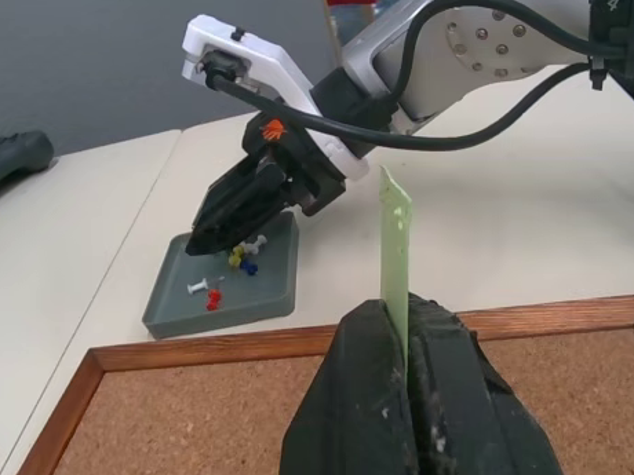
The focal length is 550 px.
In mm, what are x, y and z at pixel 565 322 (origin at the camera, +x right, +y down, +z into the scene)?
(113, 39, 239)

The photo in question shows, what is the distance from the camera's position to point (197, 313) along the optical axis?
1.037ft

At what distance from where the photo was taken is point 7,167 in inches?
24.27

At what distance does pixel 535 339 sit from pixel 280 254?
0.171 metres

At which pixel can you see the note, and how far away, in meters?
(394, 247), 0.088 meters

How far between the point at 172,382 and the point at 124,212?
0.834 ft

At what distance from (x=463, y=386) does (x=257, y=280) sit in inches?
10.93

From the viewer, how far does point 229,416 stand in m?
0.252

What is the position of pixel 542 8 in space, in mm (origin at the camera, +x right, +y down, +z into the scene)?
(99, -101, 238)

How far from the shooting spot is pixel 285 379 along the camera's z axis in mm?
262

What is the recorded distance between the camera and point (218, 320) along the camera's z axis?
316 millimetres

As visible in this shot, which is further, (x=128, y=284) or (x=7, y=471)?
(x=128, y=284)

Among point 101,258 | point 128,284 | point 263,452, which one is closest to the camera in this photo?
point 263,452

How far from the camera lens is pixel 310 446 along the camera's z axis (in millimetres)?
61

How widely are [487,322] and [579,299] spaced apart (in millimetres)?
52

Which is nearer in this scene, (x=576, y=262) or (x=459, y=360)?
(x=459, y=360)

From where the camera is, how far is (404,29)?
0.279m

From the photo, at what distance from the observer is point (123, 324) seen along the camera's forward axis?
1.160 ft
